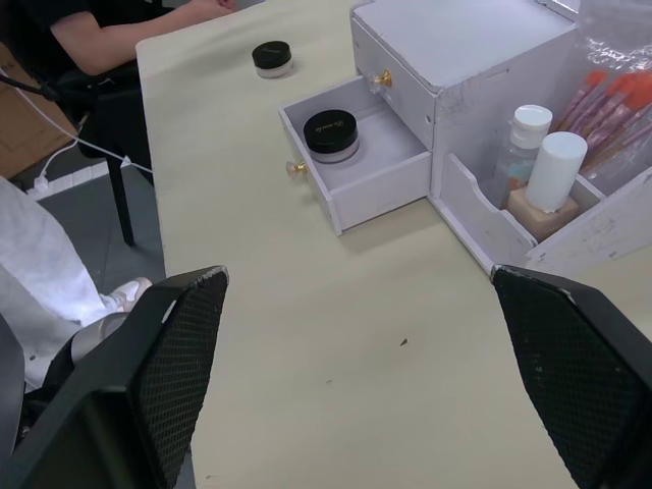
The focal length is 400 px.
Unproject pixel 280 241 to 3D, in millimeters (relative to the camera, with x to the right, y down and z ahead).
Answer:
(-40, 2, 356)

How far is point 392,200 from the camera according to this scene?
342 millimetres

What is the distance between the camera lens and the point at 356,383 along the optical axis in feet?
0.896

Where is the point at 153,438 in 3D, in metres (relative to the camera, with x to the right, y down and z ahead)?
(-0.027, 0.031, 0.062)

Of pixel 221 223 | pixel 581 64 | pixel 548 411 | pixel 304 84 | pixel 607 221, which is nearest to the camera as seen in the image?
pixel 548 411

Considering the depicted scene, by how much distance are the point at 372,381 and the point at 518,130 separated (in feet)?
0.620

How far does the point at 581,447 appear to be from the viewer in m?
0.070

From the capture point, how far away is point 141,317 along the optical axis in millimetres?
66

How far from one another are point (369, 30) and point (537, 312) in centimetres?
31.6

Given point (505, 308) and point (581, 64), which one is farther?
point (581, 64)

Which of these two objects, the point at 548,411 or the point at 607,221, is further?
the point at 607,221

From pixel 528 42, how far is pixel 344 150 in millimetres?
166

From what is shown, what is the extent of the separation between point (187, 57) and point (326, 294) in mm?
471

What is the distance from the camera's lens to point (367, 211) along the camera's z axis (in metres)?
0.341

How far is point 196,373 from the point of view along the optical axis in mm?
80

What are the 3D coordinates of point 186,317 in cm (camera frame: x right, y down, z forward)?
(-2.6, 1.4, 7.5)

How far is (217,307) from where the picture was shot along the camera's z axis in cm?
9.8

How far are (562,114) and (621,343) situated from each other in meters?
0.292

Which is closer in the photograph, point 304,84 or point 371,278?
point 371,278

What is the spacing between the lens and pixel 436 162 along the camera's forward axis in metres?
0.314

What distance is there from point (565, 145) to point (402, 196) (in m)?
0.140

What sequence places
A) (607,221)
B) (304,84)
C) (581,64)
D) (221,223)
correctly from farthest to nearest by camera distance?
(304,84) > (221,223) > (581,64) > (607,221)

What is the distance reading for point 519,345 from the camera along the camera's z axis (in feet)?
0.304
